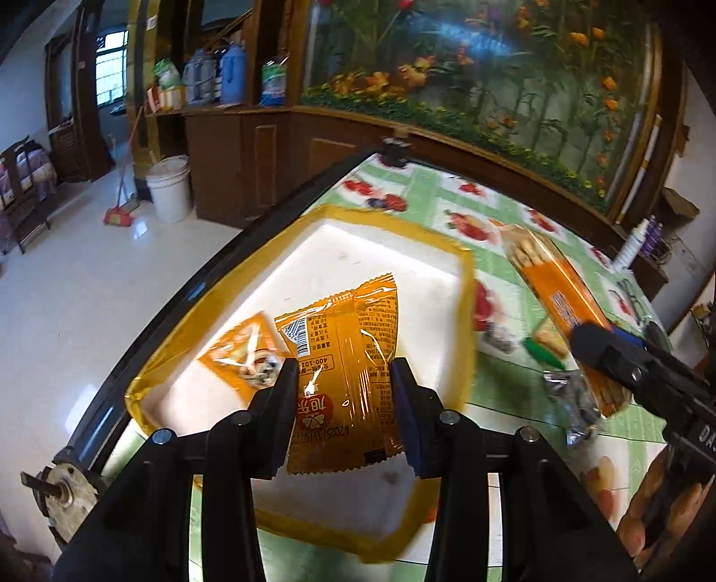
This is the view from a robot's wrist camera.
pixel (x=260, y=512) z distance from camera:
119 millimeters.
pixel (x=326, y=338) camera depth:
121 millimeters.
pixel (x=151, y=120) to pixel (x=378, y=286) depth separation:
1105 millimeters.
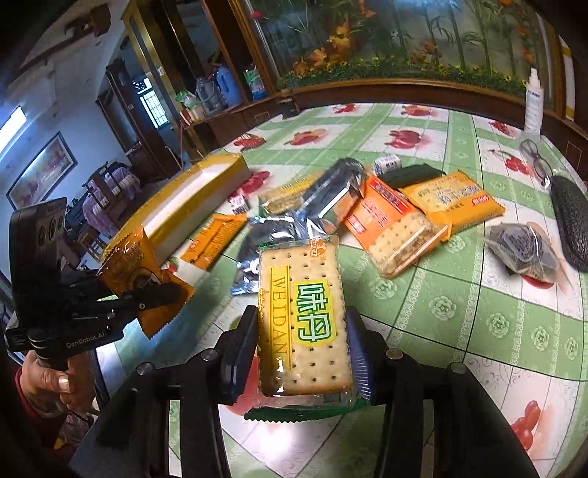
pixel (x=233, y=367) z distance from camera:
71 millimeters.
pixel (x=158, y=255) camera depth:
282 millimeters.
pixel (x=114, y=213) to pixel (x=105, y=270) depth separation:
2252 millimeters.
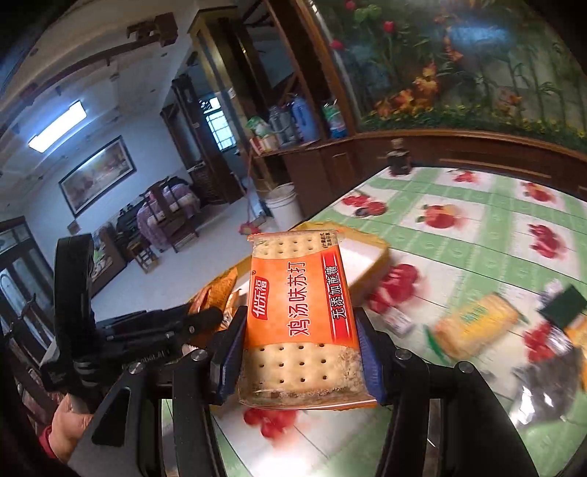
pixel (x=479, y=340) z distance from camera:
140 millimeters.
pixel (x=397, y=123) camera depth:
1072 millimeters.
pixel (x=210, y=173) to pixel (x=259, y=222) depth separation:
1071 millimeters.
